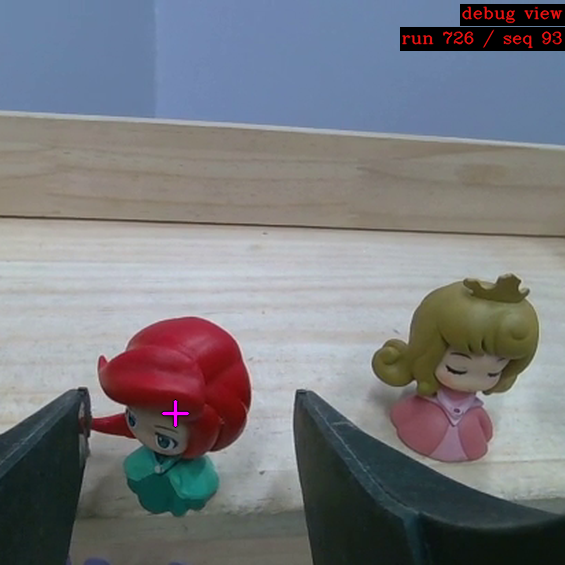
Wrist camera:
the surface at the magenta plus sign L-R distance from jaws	Left by 2 mm
